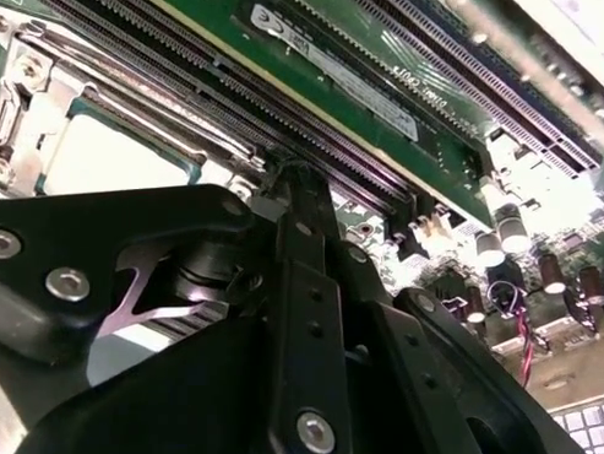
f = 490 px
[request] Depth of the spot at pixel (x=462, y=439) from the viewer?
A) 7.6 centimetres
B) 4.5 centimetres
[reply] A
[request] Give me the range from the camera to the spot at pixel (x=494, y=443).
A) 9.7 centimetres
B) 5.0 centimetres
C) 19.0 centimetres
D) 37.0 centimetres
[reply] A
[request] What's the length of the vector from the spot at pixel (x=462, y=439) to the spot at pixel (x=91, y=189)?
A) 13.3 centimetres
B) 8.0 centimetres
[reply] A
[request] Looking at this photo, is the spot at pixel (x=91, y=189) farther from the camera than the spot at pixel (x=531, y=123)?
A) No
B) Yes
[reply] B
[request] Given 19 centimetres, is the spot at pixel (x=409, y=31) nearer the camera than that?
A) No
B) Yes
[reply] B
